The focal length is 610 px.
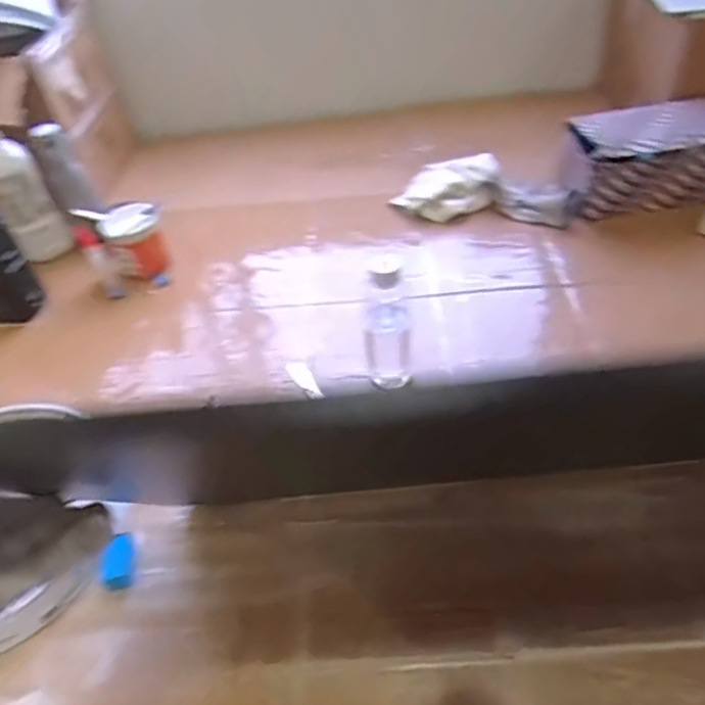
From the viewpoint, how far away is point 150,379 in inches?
33.15

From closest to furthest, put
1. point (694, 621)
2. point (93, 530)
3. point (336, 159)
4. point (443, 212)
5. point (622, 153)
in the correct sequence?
point (93, 530) → point (694, 621) → point (622, 153) → point (443, 212) → point (336, 159)

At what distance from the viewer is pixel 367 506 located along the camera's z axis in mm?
644

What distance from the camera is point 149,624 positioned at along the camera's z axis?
1.962 feet

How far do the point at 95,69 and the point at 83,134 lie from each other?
14.6 cm

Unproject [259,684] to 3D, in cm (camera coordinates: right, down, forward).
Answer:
(-8.4, 29.9, 55.4)

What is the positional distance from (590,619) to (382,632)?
191 mm

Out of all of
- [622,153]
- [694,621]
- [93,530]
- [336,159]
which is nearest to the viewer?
[93,530]

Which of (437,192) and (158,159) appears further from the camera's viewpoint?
(158,159)

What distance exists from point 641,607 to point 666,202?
28.34 inches

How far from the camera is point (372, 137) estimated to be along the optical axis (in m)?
1.277

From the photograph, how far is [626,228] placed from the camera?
3.319 ft

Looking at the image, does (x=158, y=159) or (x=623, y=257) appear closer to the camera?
(x=623, y=257)

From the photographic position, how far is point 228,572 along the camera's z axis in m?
0.629

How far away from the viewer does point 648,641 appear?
549 mm

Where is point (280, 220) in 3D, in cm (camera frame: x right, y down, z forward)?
(-13.5, -24.8, 114.9)

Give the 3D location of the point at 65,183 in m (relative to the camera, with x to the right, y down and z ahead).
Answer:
(-0.500, -0.295, 1.070)

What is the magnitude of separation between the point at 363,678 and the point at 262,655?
0.099 metres

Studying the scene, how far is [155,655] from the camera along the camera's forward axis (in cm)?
57.3

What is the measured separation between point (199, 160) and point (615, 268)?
2.879 feet

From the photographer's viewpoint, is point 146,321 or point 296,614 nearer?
point 296,614

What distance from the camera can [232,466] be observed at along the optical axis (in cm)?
82.1

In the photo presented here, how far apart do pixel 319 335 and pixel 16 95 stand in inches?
25.76
